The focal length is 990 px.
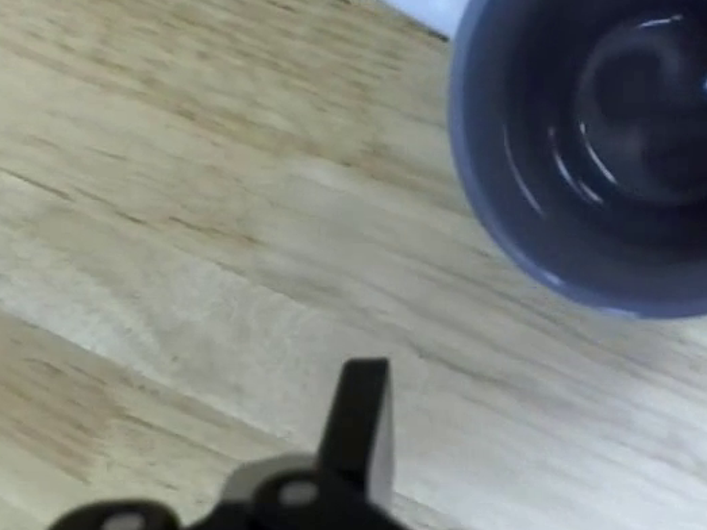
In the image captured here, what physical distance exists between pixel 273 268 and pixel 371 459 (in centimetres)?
23.1

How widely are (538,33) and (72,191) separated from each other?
0.677ft

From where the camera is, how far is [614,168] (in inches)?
11.75

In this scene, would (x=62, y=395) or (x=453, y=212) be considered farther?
(x=62, y=395)

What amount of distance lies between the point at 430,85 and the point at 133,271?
0.427 ft

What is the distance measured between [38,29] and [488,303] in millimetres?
188

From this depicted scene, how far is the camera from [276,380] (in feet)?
1.193

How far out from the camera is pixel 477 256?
0.332m

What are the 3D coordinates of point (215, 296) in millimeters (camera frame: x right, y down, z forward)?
(-49, 12, 366)

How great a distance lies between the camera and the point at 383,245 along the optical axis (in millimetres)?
342

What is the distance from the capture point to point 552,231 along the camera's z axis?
0.693 ft

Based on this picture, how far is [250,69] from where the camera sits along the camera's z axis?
347 millimetres

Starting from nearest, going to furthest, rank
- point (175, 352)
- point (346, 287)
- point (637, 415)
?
1. point (637, 415)
2. point (346, 287)
3. point (175, 352)

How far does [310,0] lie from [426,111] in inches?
2.11

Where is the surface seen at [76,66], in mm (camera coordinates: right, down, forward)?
(-97, -70, 368)

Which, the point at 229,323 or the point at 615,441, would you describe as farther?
the point at 229,323

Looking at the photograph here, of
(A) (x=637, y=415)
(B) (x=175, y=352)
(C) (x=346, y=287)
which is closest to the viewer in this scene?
(A) (x=637, y=415)

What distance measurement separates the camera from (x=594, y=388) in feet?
1.070

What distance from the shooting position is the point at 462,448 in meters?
0.345

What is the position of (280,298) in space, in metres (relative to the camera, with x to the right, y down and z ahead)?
(-0.025, 0.012, 0.358)

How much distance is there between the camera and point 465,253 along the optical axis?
0.333 meters

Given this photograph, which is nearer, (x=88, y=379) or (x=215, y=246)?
(x=215, y=246)
